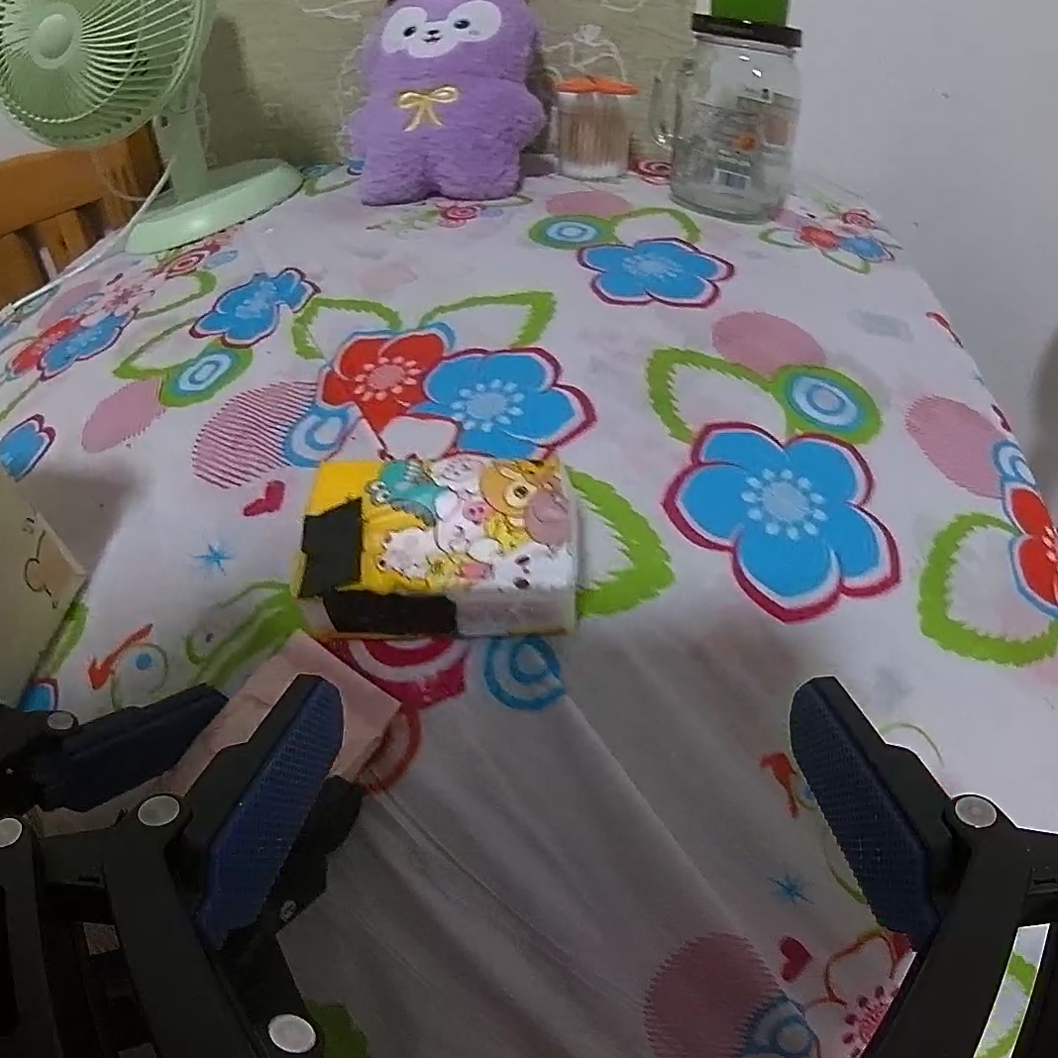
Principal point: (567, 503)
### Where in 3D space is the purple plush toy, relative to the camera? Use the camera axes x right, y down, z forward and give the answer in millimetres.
-77, -294, 338

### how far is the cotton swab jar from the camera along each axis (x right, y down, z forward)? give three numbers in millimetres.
21, -287, 390

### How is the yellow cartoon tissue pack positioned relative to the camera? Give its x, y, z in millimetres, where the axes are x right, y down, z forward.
-28, 7, 152

